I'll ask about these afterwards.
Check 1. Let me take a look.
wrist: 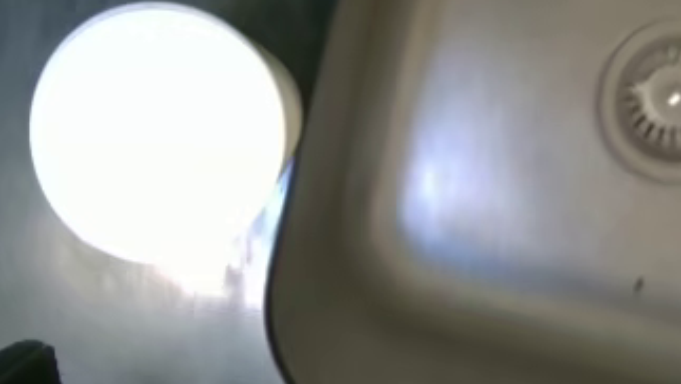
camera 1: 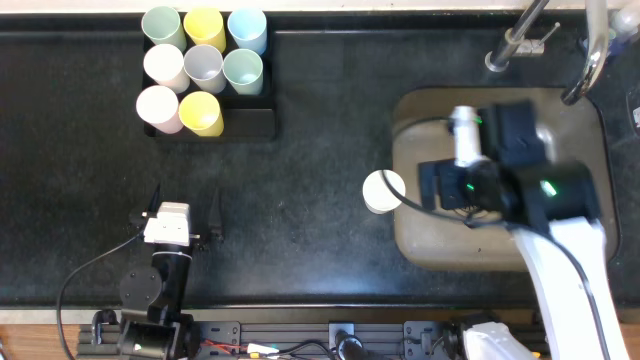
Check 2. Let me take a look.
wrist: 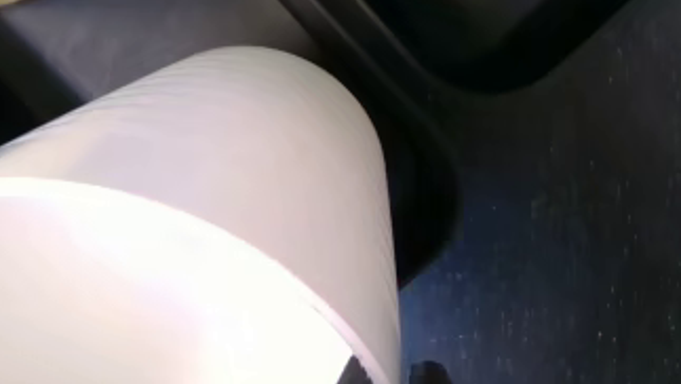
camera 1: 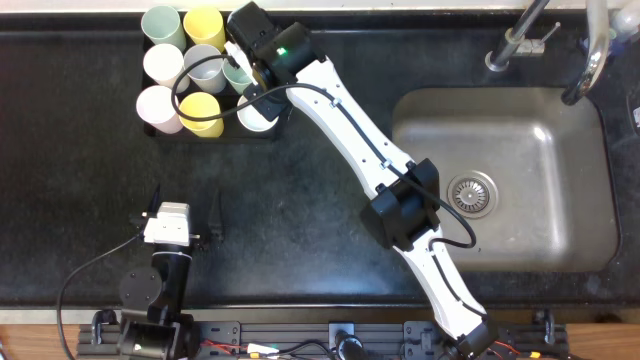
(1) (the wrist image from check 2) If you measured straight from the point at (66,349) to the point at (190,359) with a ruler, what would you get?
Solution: 21 mm.
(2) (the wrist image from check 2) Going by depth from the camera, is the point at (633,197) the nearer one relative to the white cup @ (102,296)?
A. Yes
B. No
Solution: B
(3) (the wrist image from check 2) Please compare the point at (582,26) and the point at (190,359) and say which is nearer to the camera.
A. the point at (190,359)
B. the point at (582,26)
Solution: A
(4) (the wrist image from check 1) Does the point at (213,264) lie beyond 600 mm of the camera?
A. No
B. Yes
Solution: A
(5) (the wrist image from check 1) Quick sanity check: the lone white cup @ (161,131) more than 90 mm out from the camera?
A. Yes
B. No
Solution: A
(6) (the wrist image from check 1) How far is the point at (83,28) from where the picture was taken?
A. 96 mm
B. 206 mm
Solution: B
